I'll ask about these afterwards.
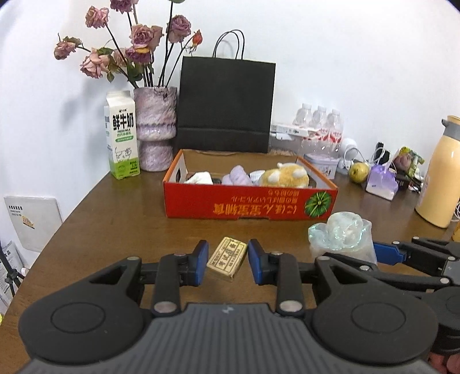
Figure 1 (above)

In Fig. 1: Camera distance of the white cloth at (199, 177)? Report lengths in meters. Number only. 0.454
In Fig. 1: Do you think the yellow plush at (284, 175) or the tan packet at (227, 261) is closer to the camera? tan packet
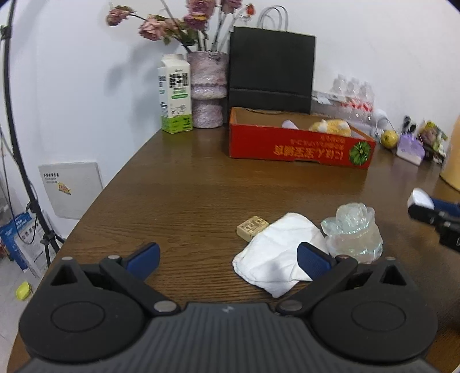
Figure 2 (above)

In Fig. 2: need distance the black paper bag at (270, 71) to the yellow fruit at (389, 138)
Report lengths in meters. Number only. 0.472
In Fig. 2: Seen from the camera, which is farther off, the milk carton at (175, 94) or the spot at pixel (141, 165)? milk carton at (175, 94)
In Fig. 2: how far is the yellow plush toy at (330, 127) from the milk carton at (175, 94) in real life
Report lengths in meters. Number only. 0.413
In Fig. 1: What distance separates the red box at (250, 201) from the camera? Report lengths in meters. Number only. 0.378
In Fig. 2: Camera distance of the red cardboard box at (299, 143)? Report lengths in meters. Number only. 0.405
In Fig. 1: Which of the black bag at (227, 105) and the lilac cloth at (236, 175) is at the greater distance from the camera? black bag
